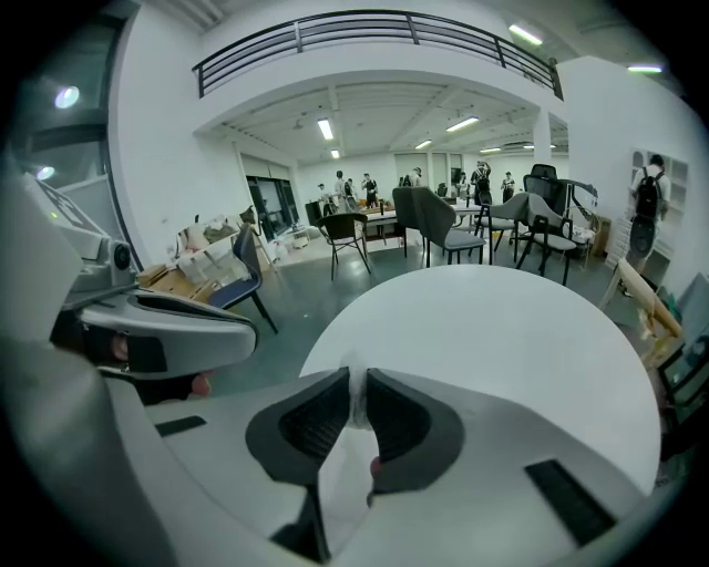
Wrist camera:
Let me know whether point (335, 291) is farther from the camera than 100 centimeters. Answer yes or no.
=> Yes
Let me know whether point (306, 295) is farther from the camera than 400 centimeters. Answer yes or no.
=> No
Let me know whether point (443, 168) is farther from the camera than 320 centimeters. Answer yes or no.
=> Yes
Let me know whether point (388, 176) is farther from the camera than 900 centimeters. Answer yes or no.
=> No
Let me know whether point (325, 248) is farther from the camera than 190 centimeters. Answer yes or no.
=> Yes
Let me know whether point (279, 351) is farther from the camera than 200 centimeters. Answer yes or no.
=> No
